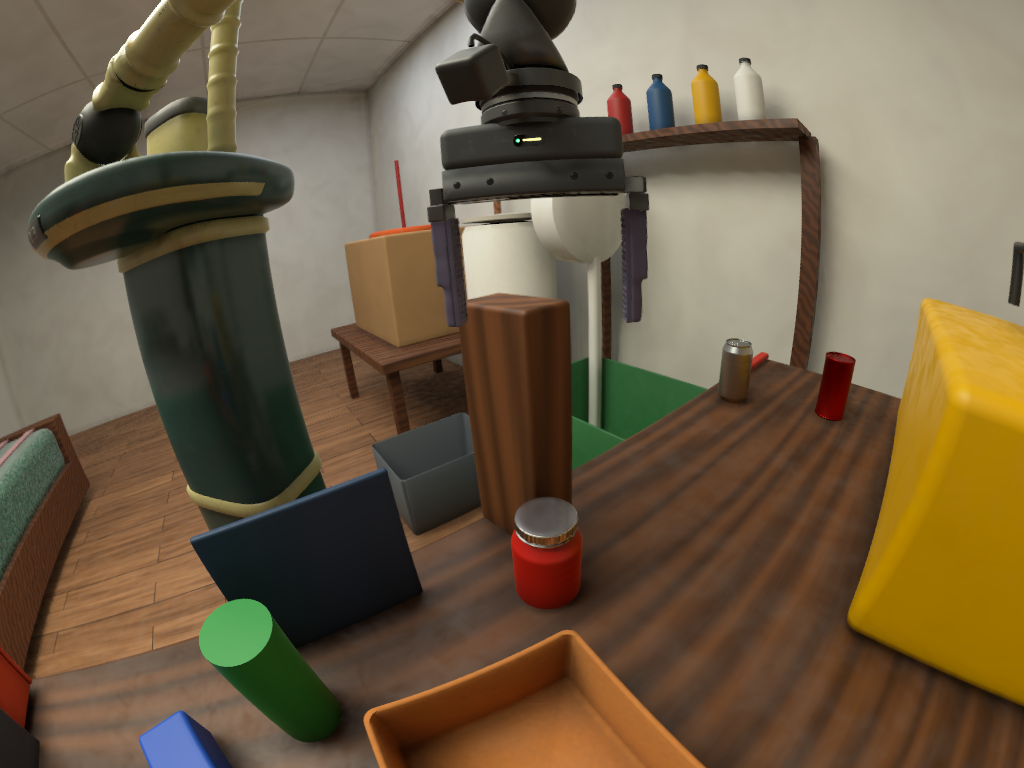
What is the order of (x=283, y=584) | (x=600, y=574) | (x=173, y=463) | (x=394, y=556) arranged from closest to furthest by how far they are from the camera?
(x=283, y=584) < (x=394, y=556) < (x=600, y=574) < (x=173, y=463)

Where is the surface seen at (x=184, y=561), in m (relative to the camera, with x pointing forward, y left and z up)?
(1.289, 1.475, -0.799)

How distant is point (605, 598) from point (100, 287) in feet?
15.984

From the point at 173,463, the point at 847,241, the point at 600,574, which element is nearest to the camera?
the point at 600,574

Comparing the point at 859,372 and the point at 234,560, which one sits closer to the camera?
the point at 234,560

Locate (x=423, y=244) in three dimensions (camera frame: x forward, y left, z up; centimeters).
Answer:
(200.5, 46.2, 72.8)

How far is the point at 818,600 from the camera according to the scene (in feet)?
0.962

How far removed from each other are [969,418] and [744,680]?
0.272 meters

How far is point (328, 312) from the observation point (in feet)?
13.744

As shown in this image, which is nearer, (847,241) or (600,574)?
(600,574)

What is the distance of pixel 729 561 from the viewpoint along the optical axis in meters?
0.375

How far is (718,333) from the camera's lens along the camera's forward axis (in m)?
1.520

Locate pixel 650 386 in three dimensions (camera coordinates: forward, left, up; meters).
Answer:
(1.556, -0.551, -0.010)

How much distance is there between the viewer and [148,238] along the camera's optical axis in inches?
14.59

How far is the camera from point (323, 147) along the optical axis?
3.580m

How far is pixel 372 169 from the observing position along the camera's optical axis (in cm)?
399.6

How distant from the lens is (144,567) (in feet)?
3.937

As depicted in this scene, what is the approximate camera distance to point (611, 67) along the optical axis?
1.449 m

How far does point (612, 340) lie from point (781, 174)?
1157mm

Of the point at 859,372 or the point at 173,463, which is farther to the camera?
the point at 173,463

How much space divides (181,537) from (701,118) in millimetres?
2830

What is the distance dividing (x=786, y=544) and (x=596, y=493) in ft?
0.849

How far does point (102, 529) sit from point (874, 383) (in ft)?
12.192
